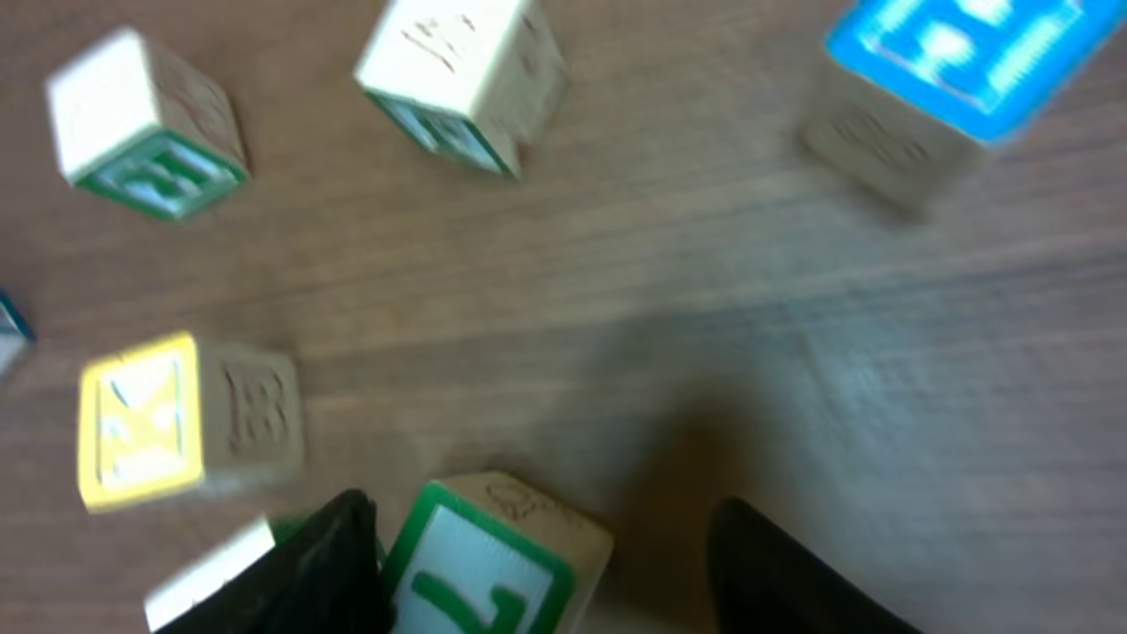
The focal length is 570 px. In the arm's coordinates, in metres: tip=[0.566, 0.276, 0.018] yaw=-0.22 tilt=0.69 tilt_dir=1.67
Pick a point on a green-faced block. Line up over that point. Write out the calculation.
Green-faced block: at (485, 573)
Where the gripper would land: (557, 524)
Error right in the image ≈ -0.007 m
Error up in the image ≈ -0.006 m
Image right, in the arm's axes = (cos(yaw), sin(yaw)) = (cos(-0.22), sin(-0.22)) = (0.976, -0.218)
Image up, in the arm's axes = (-sin(yaw), cos(yaw)) = (0.218, 0.976)
Move = error right · image right + error up · image up = -0.007 · (0.976, -0.218) + (-0.006) · (0.218, 0.976) = (-0.008, -0.004) m
New position = tip + move = (0.566, 0.276) + (-0.008, -0.004) = (0.558, 0.272) m
Distance to move = √((-0.008)² + (-0.004)²) = 0.009 m
Lined up already (within 0.02 m)? 0.009 < 0.02, so yes
